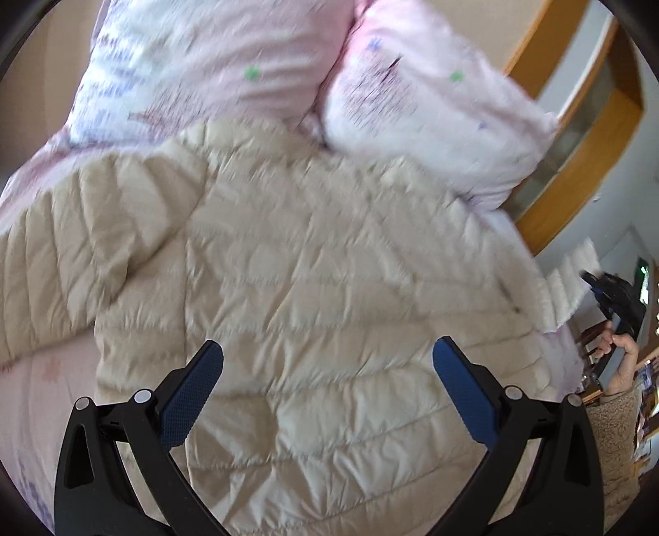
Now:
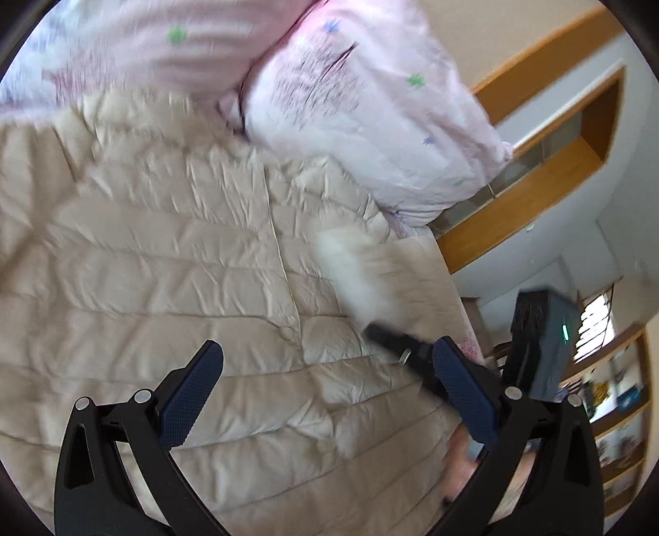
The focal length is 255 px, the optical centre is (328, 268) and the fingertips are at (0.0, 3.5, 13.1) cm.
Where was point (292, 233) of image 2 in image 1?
[391, 219]
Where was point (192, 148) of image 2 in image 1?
[295, 161]
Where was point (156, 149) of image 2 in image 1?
[265, 164]
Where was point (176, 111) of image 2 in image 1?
[273, 134]
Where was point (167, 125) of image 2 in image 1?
[269, 145]
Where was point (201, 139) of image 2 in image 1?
[300, 153]
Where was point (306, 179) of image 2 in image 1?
[391, 177]
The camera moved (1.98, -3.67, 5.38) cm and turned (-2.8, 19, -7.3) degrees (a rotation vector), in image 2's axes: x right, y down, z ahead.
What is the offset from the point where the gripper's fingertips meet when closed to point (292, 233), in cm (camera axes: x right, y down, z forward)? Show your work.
In image 1: (391, 219)
Lens distortion: small
Corrected for the turn = (391, 219) rotated by (2.8, -19, 7.3) degrees = (312, 210)
Shift in y = 210 - 233 = -23 px
Pixels from centre = 210 - 268 = -58 px
Depth = (focal length × move down - pixels from centre × move ahead) / shift = (255 × (-3.67) - (-58) × 5.38) / (-23) = (-935.85 - (-312.04)) / (-23) = -623.81 / (-23) = 27.1 cm
Right of the camera = (x - centre x) × depth / focal length = (292 - 328) × 27.1 / 255 = -3.8 cm
Down from the camera = (y - centre y) × depth / focal length = (233 - 268) × 27.1 / 255 = -3.7 cm
From the fingertips = (right, down, depth) - fingertips = (-3.8, -3.7, 27.1) - (0.0, 3.5, 13.1) = (-3.8, -7.2, 14.0) cm
Between the fingers? no
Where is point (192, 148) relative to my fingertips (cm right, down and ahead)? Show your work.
In image 1: (295, 161)
Lens distortion: too large to triangulate
Depth by eye ≈ 21.4 cm
Right of the camera ≈ -14.0 cm
Down from the camera ≈ -12.3 cm
From the fingertips = (right, down, depth) - fingertips = (-14.0, -12.3, 21.4) - (0.0, 3.5, 13.1) = (-14.0, -15.8, 8.3) cm
Between the fingers? no
